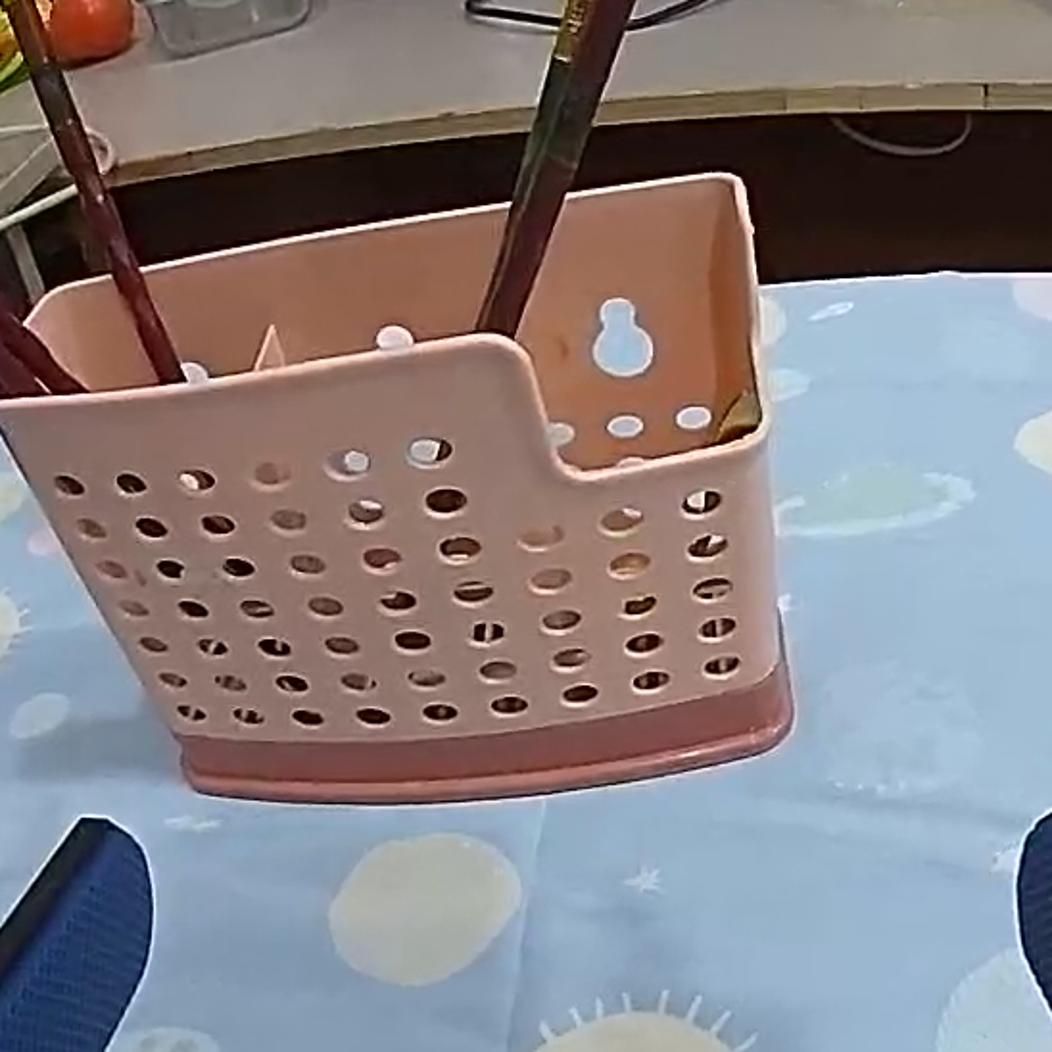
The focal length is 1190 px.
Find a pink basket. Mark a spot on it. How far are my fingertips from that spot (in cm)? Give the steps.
Where the fingertips would meet: pixel (600, 843), depth ≈ 12.9 cm
Pink basket: pixel (406, 563), depth ≈ 27.6 cm
Forward = object depth - fingertip depth = 27.6 - 12.9 = 14.7 cm
Right of the fingertips ≈ -4.4 cm
Down from the fingertips ≈ -2.5 cm
Total distance = sqrt(forward^2 + right^2 + down^2) = sqrt(14.7^2 + (-4.4)^2 + (-2.5)^2) = 15.5 cm
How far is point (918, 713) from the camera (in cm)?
32.5
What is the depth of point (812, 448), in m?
0.42
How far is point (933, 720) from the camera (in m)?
0.32
